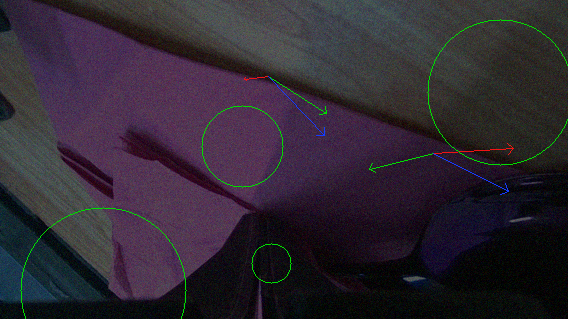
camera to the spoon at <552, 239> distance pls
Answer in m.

Approximately 0.082 meters.

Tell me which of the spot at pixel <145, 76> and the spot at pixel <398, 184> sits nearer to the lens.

The nearer one is the spot at pixel <398, 184>.

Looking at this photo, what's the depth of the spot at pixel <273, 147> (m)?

Looks like 0.125 meters.

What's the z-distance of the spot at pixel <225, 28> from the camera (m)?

About 0.114 meters from the camera.

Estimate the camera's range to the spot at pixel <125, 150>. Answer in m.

About 0.167 meters from the camera.

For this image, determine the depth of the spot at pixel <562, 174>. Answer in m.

Maybe 0.083 meters.

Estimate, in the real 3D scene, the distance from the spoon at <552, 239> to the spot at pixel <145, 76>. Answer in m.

Somewhere around 0.124 meters.

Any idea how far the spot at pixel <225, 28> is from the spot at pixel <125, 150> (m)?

Just about 0.079 meters.

